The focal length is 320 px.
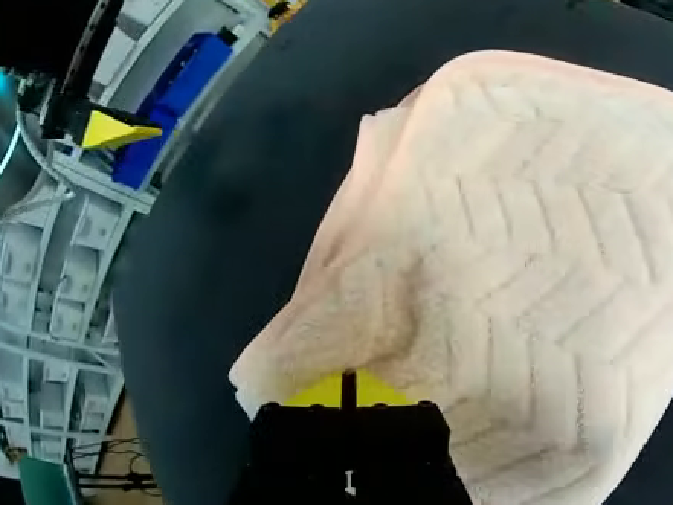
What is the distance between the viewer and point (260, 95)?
1.201 ft

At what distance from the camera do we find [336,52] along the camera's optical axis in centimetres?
29.8

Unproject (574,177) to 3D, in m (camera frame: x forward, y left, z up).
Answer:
(0.103, -0.097, 0.032)

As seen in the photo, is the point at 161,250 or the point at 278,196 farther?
the point at 161,250

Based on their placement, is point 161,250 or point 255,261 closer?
point 255,261

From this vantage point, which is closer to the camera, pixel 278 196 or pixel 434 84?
pixel 434 84

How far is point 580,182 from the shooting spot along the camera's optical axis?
10.1 centimetres

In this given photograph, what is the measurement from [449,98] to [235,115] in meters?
0.337

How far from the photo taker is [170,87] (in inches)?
52.80

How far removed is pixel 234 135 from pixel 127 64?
5.096 feet

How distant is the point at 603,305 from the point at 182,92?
1797mm

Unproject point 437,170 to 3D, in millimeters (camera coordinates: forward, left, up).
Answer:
(137, -45, 37)

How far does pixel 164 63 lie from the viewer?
1.522m

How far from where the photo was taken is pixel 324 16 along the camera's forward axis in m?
0.359

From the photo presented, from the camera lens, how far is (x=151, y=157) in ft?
5.186

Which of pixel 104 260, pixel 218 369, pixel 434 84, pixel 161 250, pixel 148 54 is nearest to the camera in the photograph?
pixel 434 84

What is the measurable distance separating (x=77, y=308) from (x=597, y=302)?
8.801 ft

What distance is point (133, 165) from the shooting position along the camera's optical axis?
154.8 cm

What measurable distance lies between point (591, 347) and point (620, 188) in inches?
2.53

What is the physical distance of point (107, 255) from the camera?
1811 millimetres

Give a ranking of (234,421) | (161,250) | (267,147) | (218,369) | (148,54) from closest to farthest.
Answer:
(234,421) → (218,369) → (267,147) → (161,250) → (148,54)

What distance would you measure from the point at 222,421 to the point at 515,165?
0.899ft

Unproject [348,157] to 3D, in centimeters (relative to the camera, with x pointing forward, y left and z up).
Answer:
(23.2, -0.9, 7.0)
